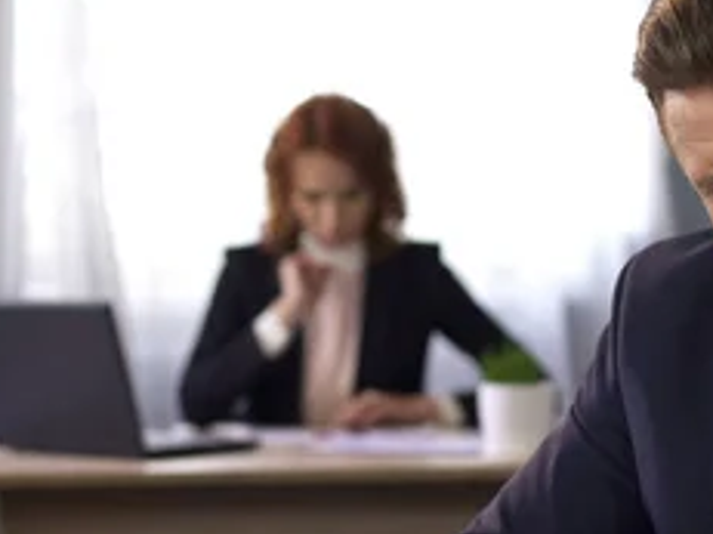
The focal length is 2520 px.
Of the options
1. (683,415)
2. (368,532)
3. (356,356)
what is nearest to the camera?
(683,415)

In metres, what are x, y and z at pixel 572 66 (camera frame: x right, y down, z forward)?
(0.53, -0.49, 6.17)

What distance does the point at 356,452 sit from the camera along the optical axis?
14.9 ft

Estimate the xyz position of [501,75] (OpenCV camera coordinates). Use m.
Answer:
(0.36, -0.47, 6.18)

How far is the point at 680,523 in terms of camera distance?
2153mm

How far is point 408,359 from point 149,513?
1.34 m

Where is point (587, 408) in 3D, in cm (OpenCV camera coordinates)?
(21, 13, 232)

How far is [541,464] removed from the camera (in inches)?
91.4

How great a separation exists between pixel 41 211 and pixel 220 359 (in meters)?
0.80

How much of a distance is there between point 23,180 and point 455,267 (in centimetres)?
108

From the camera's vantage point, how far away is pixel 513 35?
617 centimetres

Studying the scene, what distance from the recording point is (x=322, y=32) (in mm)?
6160

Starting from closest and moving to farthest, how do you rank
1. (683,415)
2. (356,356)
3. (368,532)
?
(683,415)
(368,532)
(356,356)

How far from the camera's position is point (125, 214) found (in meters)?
6.17

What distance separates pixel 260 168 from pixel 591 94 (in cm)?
83

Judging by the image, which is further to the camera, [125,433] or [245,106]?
[245,106]

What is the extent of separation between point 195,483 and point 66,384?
36 centimetres

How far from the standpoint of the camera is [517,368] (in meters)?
4.65

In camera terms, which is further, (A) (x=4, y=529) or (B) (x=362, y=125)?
(B) (x=362, y=125)

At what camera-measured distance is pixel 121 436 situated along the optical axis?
4474 mm

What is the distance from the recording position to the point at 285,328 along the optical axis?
554 centimetres

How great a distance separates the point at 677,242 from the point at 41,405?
7.98ft

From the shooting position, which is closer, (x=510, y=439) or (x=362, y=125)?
(x=510, y=439)
